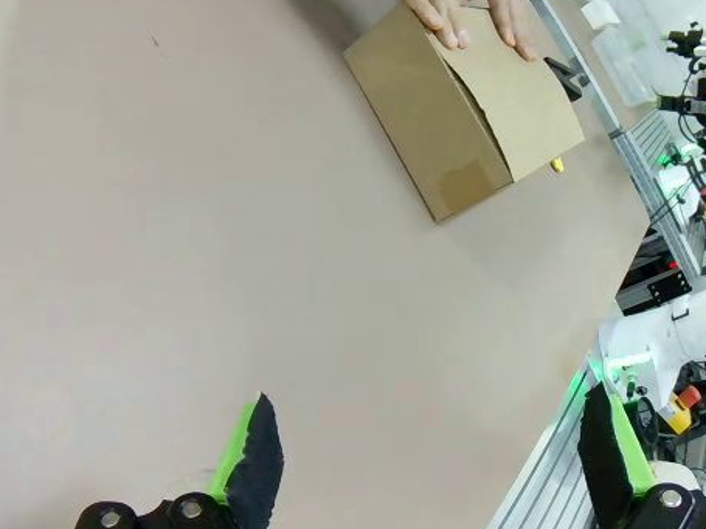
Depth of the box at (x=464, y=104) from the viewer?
about 432 millimeters
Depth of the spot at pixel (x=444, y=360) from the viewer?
about 439 millimeters
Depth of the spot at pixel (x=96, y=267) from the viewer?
about 282 millimeters
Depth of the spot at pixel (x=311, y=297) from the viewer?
about 375 millimeters
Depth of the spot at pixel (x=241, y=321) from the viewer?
about 332 millimeters
